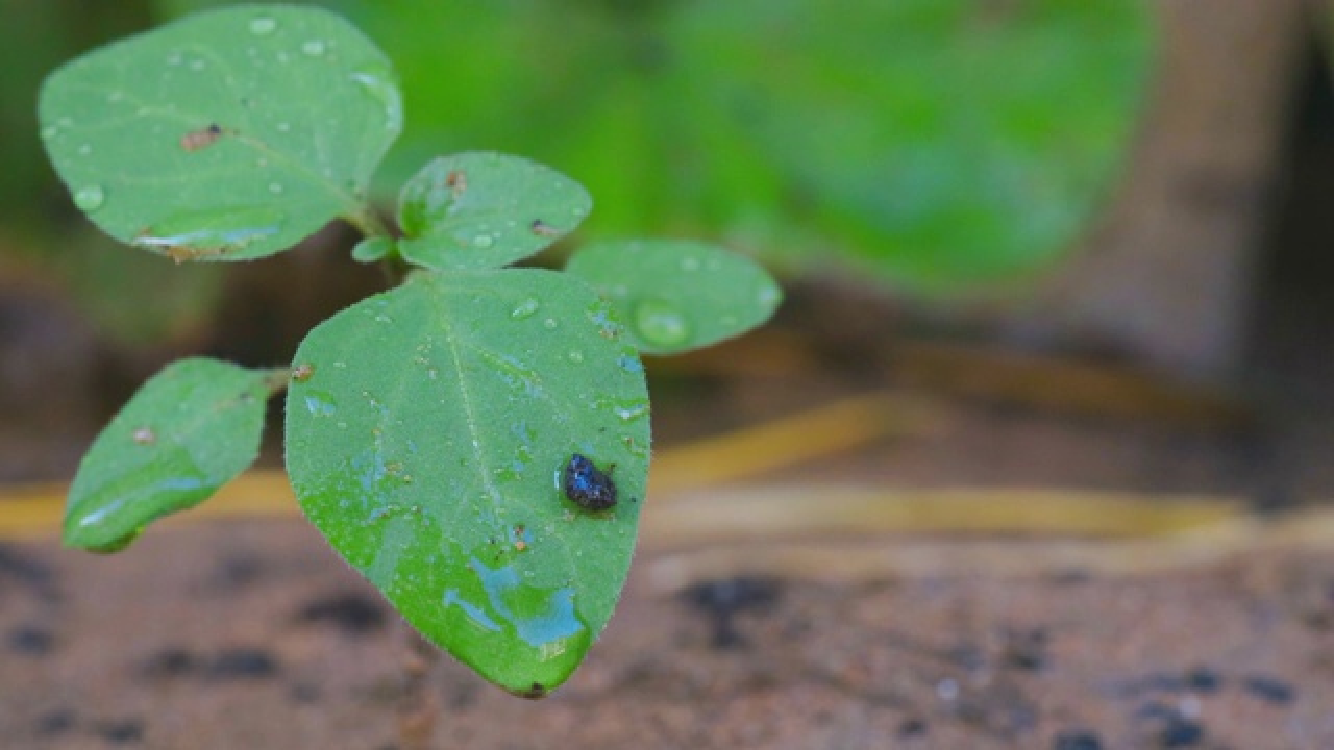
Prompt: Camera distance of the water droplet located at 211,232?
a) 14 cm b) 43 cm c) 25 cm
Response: a

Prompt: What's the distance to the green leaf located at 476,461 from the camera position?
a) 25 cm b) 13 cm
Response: b

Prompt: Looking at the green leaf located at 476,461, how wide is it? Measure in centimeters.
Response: 2 cm

